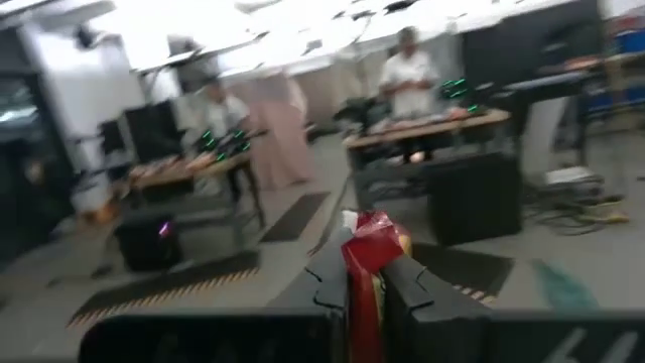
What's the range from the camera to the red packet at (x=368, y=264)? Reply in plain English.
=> 0.08 m from the camera.
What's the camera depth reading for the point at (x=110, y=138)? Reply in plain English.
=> The camera is 3.95 m from the point at (x=110, y=138).
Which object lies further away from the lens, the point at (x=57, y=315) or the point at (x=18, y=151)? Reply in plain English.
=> It's the point at (x=18, y=151).
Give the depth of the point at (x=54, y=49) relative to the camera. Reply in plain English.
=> Its depth is about 4.03 m.
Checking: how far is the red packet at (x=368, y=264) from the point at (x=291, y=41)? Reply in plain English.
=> That's roughly 4.20 m.
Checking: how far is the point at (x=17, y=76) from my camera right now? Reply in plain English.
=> I'd estimate 3.80 m.
